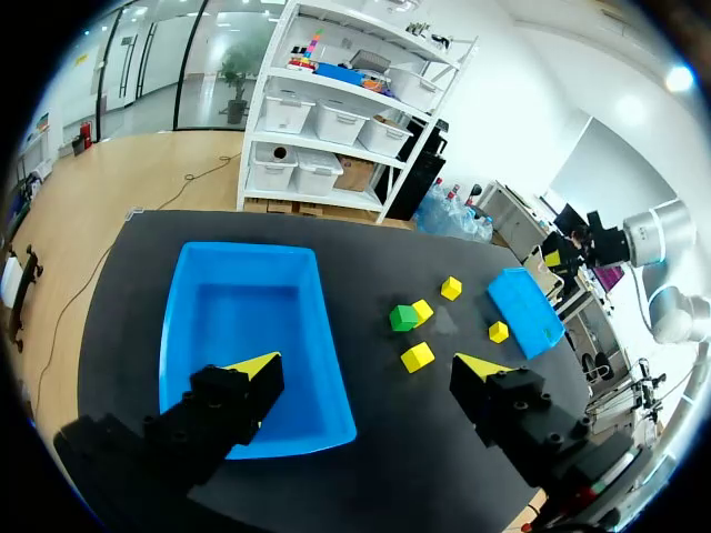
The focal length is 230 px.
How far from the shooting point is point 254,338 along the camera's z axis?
0.836ft

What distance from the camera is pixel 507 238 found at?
2.748 meters

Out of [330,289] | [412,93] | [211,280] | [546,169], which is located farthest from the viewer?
[546,169]

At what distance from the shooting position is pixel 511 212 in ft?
8.623

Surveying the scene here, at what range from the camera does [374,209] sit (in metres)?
1.810

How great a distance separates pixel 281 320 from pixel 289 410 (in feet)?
0.383

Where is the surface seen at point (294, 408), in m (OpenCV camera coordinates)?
(-0.080, 0.153, 0.221)

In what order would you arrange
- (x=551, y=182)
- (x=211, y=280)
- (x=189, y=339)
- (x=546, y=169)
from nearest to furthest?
(x=189, y=339)
(x=211, y=280)
(x=546, y=169)
(x=551, y=182)

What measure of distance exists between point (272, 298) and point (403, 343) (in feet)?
0.667

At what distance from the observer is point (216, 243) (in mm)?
236

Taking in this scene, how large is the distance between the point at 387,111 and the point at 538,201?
2657 millimetres

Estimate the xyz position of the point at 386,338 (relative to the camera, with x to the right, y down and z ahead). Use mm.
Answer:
(29, 99, 337)

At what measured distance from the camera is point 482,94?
155.0 cm

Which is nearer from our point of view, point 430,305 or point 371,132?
point 430,305

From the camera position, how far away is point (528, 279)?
1.849ft

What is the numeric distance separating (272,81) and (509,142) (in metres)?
2.437

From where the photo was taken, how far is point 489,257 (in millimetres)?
692

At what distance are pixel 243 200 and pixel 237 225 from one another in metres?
1.225

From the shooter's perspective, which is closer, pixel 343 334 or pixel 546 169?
pixel 343 334

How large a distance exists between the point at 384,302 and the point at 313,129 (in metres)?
1.434

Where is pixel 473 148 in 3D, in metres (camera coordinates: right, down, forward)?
(1.116, -1.282, 2.005)

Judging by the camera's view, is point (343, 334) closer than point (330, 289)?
Yes

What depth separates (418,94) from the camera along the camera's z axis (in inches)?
45.69
